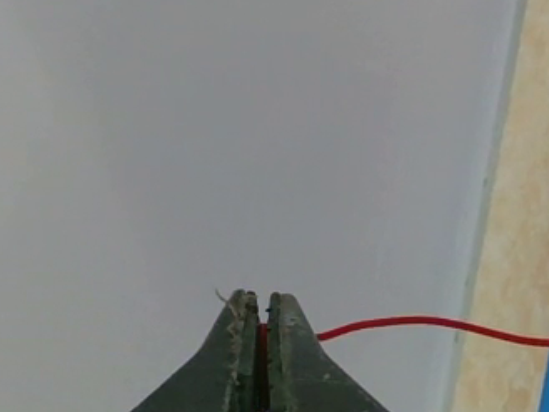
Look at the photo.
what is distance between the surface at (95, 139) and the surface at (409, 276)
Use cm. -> Around 33.9 cm, point to point.
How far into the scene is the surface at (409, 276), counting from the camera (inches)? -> About 28.8 in from the camera.
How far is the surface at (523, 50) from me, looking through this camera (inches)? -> It's roughly 29.5 in from the lens.
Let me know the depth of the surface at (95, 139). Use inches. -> I'd estimate 23.4 in.
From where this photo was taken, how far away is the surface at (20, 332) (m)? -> I'd estimate 0.570 m.
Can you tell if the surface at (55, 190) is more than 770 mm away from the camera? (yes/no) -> no
